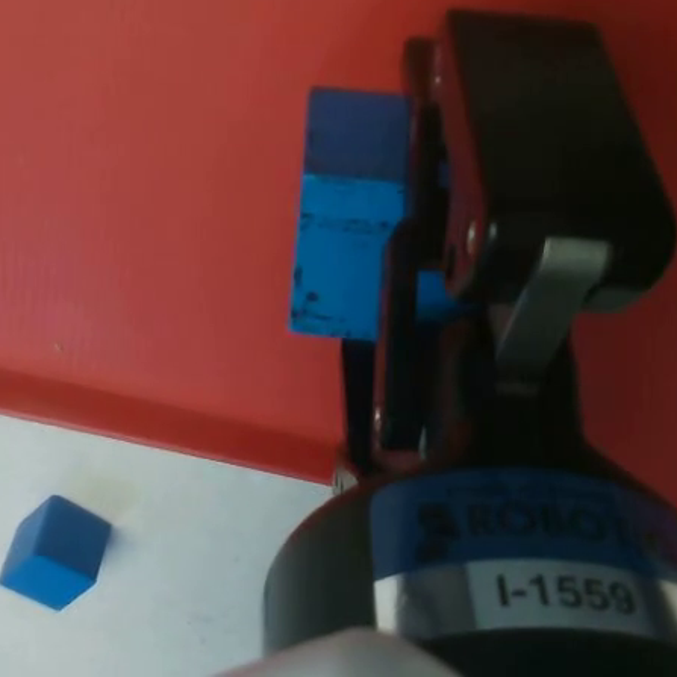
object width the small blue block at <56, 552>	3.7 centimeters
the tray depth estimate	27.8 centimeters
